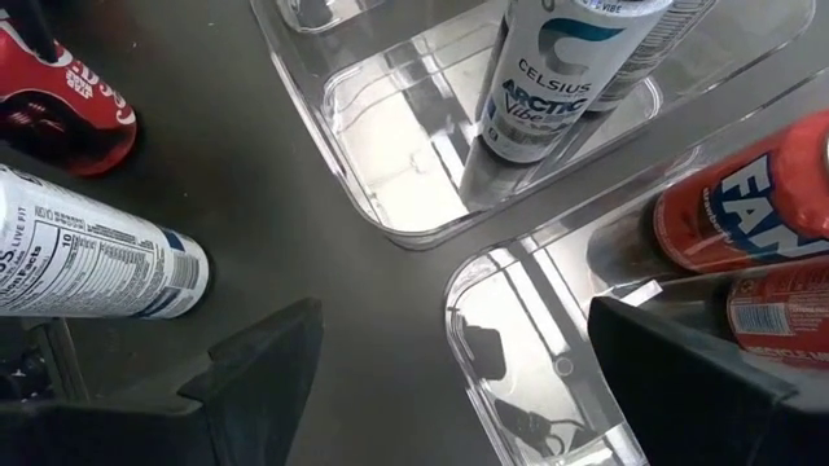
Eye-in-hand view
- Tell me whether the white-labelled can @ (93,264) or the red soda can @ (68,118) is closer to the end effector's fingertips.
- the white-labelled can
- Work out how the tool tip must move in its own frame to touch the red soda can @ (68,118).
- left by 0.214 m, up by 0.035 m, forward by 0.154 m
